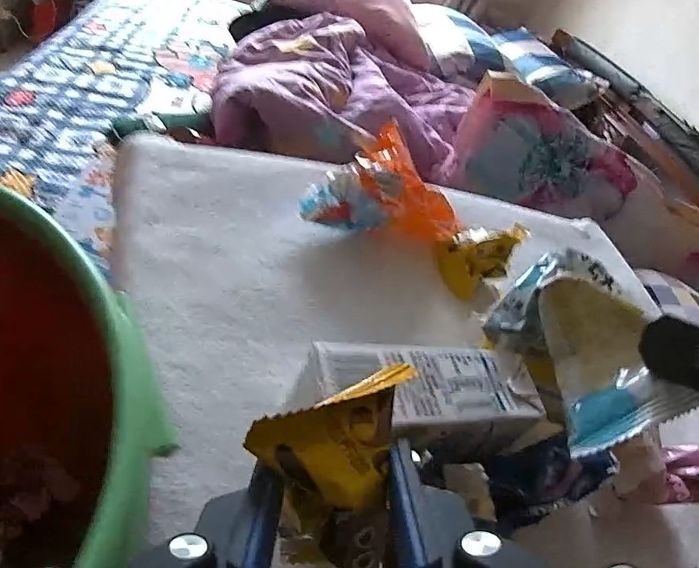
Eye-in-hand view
how far is the point at (76, 131) from the point at (594, 369) in real life
(a) 173.7 cm (b) 99.9 cm
=> b
how far is the point at (103, 40) from the point at (184, 544) in real life
(a) 290.0 cm (b) 153.6 cm (c) 81.3 cm (d) 547.6 cm
=> b
how far is the point at (452, 97) from the point at (601, 59) in real life
(a) 211.7 cm (b) 443.8 cm (c) 48.2 cm (d) 101.0 cm
=> d
For this image, determine the depth of the point at (452, 97).
(a) 282.1 cm (b) 583.0 cm (c) 136.5 cm
=> c
The point at (594, 369) or the point at (76, 131): which one is nearer the camera?
(a) the point at (76, 131) (b) the point at (594, 369)
=> b
The point at (601, 59) or the point at (184, 544), farther from camera?
(a) the point at (184, 544) (b) the point at (601, 59)
=> b
